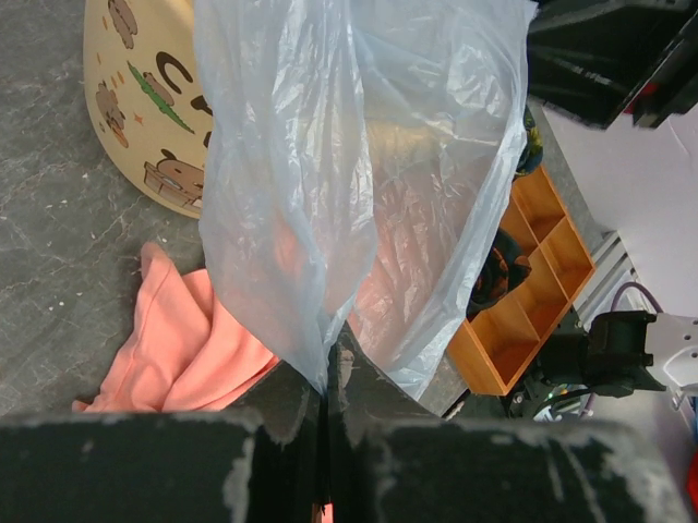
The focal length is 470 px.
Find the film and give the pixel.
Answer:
(353,162)

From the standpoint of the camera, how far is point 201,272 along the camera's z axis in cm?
37.7

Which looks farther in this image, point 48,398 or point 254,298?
point 48,398

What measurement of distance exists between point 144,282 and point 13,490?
33.7 cm

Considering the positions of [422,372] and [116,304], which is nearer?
[422,372]

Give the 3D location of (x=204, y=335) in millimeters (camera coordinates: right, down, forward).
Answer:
(-112, 57, 359)

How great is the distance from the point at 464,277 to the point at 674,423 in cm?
84.7

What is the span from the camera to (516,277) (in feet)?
1.685

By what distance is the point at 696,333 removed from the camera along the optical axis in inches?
18.41

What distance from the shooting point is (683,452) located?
2.597 ft

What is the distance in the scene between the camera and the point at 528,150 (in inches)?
23.41

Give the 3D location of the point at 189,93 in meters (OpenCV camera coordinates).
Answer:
(-0.075, -0.079, 0.219)

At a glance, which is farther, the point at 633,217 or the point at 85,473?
the point at 633,217

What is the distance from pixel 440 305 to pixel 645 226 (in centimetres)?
74.9

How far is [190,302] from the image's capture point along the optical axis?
13.90 inches

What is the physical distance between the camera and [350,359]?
0.102m

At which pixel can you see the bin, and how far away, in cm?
(135, 110), 26.4 cm

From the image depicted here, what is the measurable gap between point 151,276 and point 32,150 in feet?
0.429

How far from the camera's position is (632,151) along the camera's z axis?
0.720m
